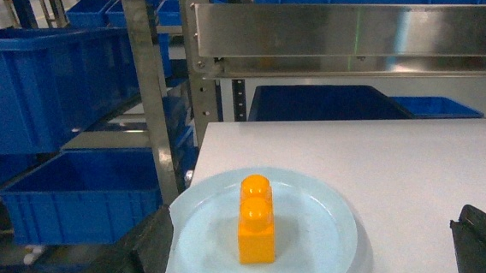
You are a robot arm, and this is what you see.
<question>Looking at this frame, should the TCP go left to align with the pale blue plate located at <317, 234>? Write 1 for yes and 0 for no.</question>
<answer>0</answer>
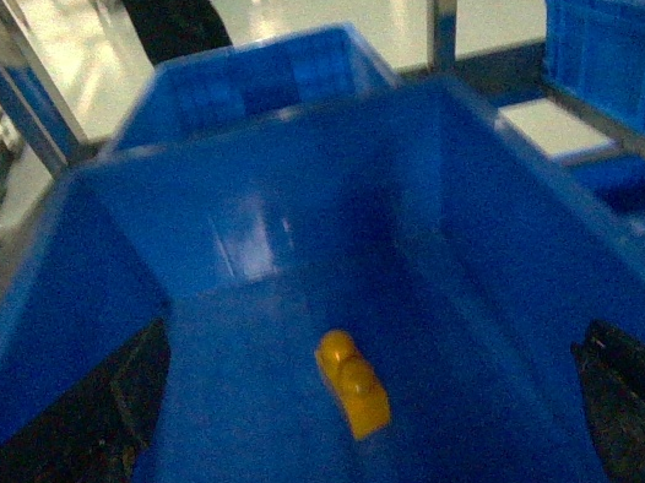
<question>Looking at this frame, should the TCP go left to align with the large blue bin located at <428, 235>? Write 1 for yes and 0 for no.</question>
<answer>0</answer>
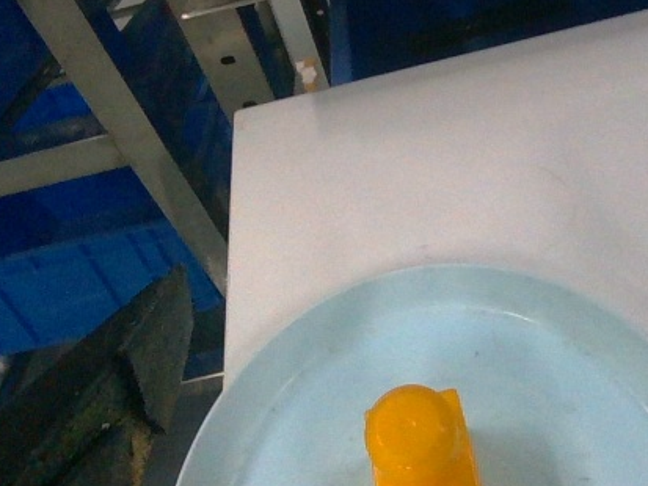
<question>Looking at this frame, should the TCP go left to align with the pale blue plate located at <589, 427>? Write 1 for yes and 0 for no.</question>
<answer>0</answer>
